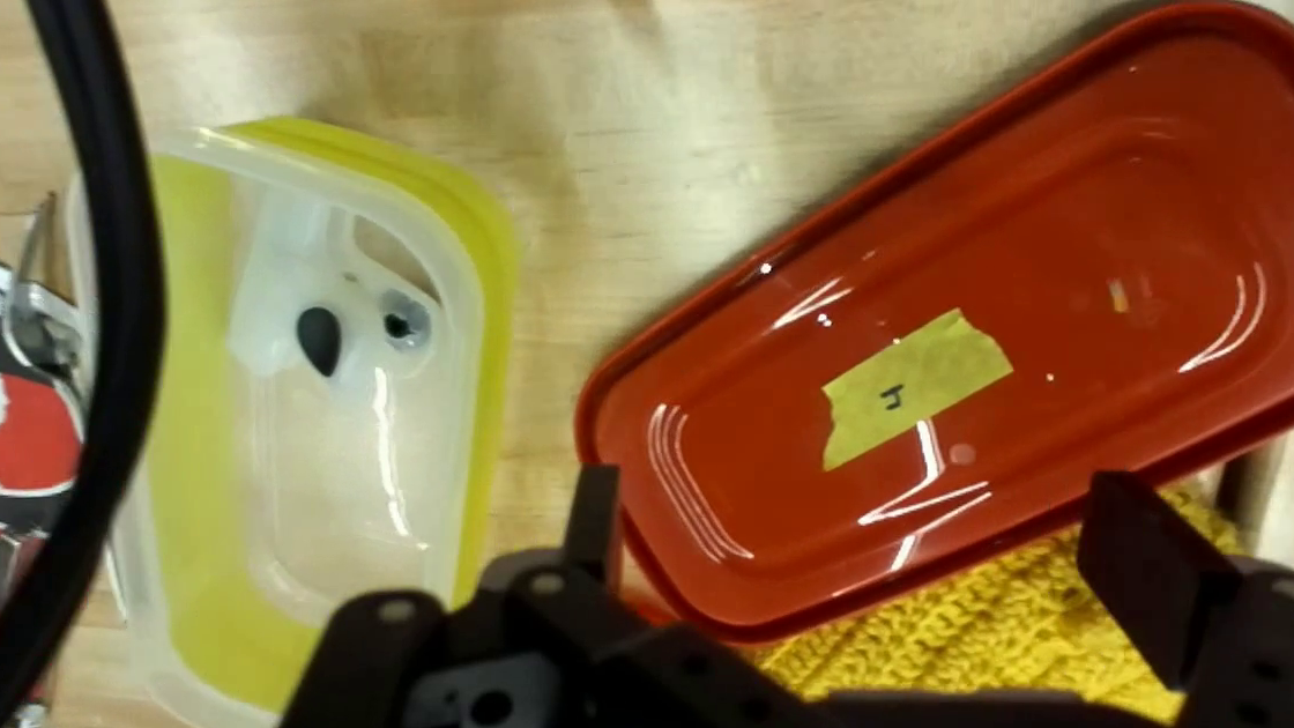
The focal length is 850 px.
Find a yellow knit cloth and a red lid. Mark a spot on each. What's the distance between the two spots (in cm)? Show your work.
Yellow knit cloth: at (1009, 625), depth ≈ 27.0 cm
Red lid: at (1122, 279), depth ≈ 22.9 cm
Difference in the image plane ≈ 10.5 cm
Depth difference = 27.0 - 22.9 = 4.1 cm
Total distance = √(difference in the image plane² + depth difference²) = √(10.5² + 4.1²) = 11.3 cm
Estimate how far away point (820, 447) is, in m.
0.268
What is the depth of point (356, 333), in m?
0.260
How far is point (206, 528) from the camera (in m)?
0.337
